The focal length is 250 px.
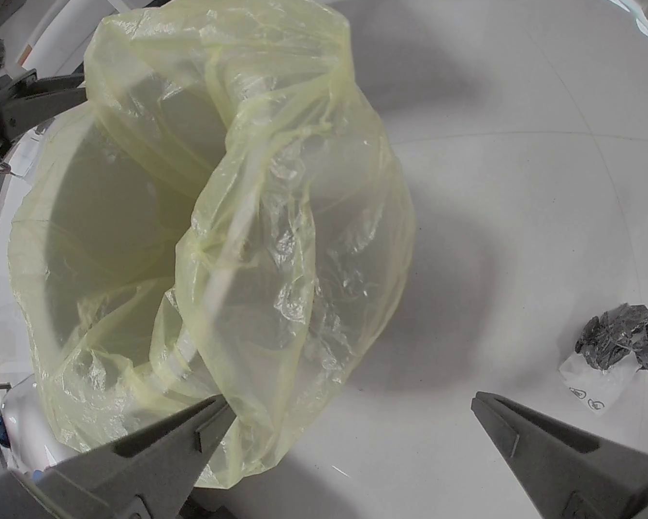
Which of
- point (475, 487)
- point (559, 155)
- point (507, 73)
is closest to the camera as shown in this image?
point (475, 487)

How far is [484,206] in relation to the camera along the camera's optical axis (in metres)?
0.281

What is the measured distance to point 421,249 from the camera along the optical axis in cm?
29.5

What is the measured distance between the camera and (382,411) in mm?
270

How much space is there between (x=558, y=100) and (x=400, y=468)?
61.6cm

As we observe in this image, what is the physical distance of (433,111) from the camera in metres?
0.326

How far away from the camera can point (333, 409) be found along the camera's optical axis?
28.7 cm

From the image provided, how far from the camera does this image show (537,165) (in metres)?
0.267

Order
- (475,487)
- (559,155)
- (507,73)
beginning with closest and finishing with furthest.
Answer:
(475,487) → (559,155) → (507,73)

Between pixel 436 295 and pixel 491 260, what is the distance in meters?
0.083

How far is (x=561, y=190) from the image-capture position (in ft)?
0.822

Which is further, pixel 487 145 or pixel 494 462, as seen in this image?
pixel 487 145

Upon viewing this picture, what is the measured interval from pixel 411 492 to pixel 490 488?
10.8cm

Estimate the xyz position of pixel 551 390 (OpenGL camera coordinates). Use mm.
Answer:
(280, -162, -210)

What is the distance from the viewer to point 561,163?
0.838 feet

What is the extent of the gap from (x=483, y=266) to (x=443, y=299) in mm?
66

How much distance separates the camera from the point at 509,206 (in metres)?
0.271

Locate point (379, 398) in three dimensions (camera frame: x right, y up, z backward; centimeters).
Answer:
(6.5, -16.9, -27.5)

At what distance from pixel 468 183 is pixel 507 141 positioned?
10.1 centimetres

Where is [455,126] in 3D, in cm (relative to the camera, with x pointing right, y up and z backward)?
(18.6, 19.7, -31.2)

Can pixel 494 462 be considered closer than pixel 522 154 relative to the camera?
Yes

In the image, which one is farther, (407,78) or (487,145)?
(407,78)

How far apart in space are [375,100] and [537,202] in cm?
28.5
